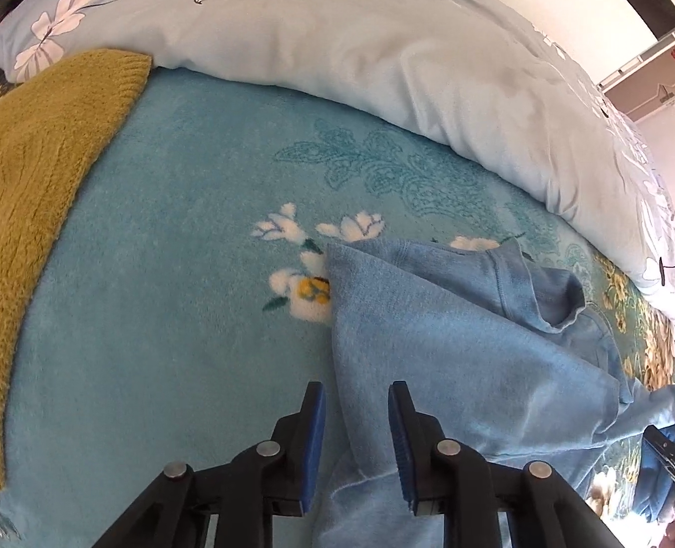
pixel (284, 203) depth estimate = 20.5cm
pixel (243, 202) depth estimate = 19.7cm
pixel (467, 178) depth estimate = 26.5cm
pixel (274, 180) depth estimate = 20.8cm
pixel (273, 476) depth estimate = 6.6cm
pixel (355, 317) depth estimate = 18.1cm
